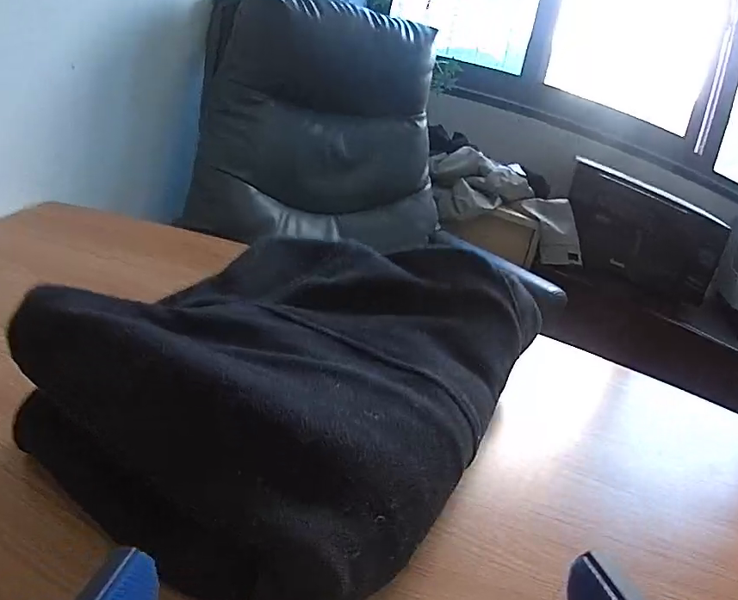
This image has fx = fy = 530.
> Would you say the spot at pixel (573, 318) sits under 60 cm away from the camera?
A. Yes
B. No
B
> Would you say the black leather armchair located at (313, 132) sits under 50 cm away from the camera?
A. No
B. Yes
A
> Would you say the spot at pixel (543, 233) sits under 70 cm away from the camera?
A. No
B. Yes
A
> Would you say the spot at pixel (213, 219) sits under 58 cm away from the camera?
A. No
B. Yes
A
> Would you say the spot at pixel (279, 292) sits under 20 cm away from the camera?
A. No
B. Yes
A
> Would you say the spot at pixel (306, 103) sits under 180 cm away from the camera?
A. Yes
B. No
A
